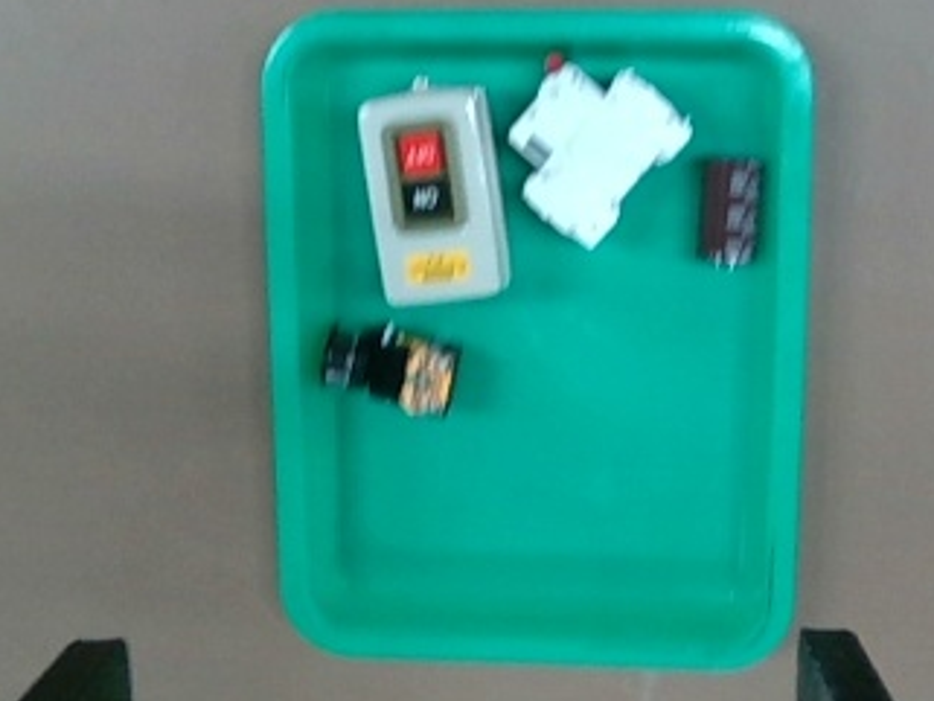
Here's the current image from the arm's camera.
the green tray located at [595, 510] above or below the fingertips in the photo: above
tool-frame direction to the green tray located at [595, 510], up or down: down
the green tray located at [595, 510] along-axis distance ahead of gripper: 42 cm
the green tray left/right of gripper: right
